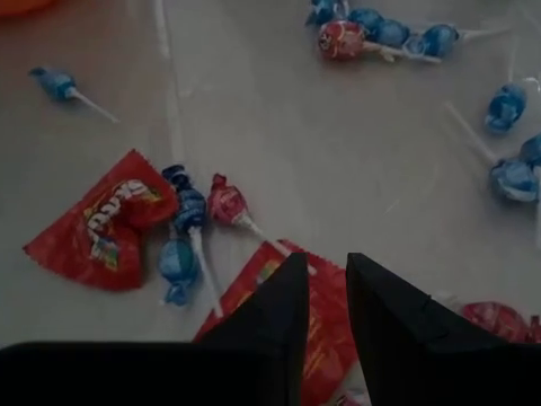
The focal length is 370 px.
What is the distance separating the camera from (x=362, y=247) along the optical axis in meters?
0.196

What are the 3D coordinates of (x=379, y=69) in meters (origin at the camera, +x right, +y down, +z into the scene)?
(0.079, -0.096, 0.260)

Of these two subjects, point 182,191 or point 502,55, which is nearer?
point 182,191

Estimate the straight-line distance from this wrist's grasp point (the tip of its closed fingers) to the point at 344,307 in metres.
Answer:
0.070

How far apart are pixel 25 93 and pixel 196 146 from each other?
0.499 ft

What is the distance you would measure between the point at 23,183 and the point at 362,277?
9.60 inches

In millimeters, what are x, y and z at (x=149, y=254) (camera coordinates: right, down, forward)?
(-67, 29, 208)

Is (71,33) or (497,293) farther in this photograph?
(71,33)

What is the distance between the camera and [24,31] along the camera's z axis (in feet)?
1.084

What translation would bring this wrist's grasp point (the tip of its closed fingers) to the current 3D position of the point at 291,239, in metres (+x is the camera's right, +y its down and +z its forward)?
(-0.006, 0.001, 0.095)

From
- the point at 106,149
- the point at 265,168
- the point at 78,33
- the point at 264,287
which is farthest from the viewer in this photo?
the point at 78,33

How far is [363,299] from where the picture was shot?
84mm

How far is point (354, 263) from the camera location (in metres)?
0.097

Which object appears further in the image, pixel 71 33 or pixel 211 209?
pixel 71 33

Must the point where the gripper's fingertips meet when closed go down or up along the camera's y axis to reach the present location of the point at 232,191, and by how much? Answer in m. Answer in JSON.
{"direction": "up", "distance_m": 0.026}

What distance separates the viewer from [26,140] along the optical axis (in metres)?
0.265

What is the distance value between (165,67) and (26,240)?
0.155m

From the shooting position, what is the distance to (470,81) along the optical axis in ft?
0.801

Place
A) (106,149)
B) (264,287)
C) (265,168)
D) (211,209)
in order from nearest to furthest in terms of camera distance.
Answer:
1. (264,287)
2. (211,209)
3. (265,168)
4. (106,149)

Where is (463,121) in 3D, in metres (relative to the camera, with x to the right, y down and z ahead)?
(0.125, -0.053, 0.228)

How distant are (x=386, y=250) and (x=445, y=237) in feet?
0.111

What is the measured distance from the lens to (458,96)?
239mm

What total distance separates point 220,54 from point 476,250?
0.226 meters

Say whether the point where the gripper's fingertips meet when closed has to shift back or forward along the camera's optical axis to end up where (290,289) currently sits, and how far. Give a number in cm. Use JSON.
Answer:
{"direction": "back", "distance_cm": 2.9}

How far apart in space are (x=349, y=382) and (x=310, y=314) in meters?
0.035

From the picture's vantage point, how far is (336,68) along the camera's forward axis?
265 mm

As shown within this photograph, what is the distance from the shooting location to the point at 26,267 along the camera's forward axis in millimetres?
215
